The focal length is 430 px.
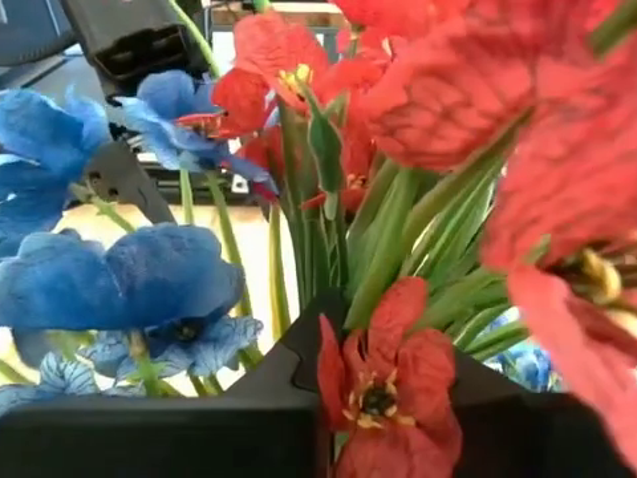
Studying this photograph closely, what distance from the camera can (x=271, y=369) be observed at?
0.064 m

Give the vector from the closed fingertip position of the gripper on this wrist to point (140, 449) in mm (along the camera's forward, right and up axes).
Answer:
(-75, -24, 1)

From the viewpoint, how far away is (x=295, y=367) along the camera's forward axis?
0.214ft

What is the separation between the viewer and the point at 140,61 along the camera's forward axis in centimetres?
22.3

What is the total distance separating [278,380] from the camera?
61 mm

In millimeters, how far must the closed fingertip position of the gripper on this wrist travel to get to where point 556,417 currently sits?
76

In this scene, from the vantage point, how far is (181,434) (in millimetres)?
34

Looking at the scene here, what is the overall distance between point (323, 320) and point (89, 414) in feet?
0.172

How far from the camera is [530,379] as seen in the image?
0.314 m

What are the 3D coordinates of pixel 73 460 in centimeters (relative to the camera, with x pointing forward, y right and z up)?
(3.4, -2.0, -1.8)

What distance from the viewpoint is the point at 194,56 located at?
0.769 feet

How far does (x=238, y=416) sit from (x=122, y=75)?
240 millimetres

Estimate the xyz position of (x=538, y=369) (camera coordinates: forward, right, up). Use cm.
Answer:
(31.4, 16.0, -9.5)

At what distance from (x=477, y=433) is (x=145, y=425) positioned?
3.3 centimetres

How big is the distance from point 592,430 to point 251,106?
113 millimetres

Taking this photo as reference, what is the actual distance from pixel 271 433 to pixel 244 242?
0.470 meters

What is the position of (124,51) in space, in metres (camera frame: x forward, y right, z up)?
(0.209, -0.096, 0.093)

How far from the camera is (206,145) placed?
4.91 inches

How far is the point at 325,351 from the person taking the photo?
0.234 feet
